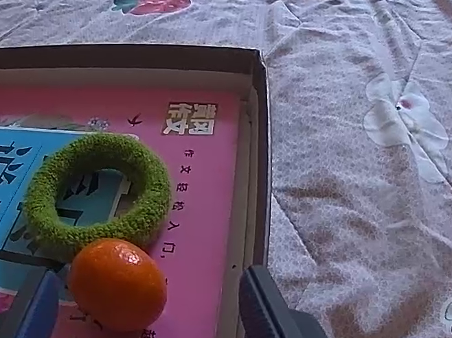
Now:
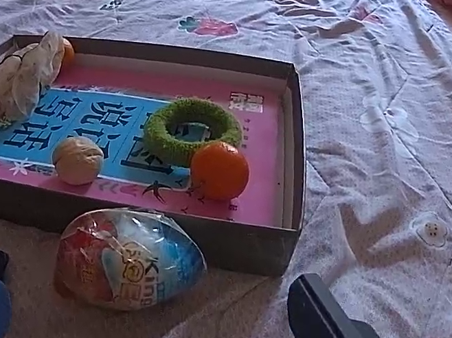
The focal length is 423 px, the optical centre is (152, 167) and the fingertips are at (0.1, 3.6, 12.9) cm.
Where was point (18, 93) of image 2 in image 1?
out of view
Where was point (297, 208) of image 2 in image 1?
out of view
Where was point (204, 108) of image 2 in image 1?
[113, 150]
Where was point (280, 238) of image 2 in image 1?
out of view
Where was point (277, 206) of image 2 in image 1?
out of view
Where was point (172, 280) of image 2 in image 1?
out of view
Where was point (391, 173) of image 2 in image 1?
[414, 225]
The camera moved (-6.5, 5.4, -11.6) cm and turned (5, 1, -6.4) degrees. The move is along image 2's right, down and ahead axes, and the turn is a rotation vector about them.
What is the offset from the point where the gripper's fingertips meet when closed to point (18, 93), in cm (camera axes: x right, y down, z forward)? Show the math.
In image 1: out of view, so can't triangulate
Depth by eye ≈ 33.8 cm
Right of the camera ≈ -11.2 cm
Down from the camera ≈ -6.2 cm
From the fingertips = (right, down, depth) − fingertips = (-11.2, -6.2, 33.8) − (0.1, 3.6, 12.9) = (-11.3, -9.8, 20.9) cm
Would the fingertips close on that exact spot? no
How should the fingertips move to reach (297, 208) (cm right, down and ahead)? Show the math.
In image 1: out of view, so can't triangulate
Depth by eye ≈ 23.9 cm
Right of the camera ≈ 8.6 cm
Down from the camera ≈ 2.4 cm
From the fingertips = (right, down, depth) − fingertips = (8.6, 2.4, 23.9) − (0.1, 3.6, 12.9) = (8.5, -1.2, 11.0) cm
Would the fingertips close on that exact spot? no
